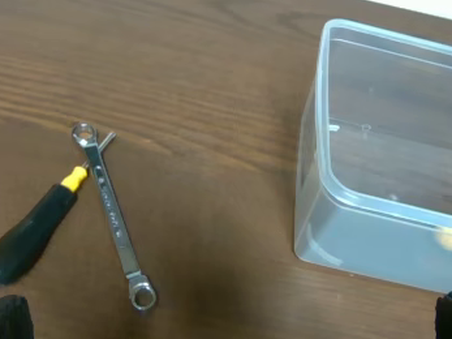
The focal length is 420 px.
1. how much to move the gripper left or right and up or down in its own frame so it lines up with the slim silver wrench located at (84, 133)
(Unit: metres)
0.129 metres to the left / 0.065 metres down
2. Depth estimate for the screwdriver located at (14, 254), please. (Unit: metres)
0.265 metres
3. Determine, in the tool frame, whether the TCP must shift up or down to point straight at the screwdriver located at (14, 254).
Down
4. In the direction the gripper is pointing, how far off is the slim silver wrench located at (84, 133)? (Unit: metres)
0.259 metres
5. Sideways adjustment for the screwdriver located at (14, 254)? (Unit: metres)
0.139 metres to the left
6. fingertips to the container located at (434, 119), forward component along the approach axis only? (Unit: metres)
0.303 metres
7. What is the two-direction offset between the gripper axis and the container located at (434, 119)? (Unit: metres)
0.186 metres to the right / 0.068 metres down
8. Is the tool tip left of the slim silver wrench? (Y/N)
N
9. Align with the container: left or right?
Right
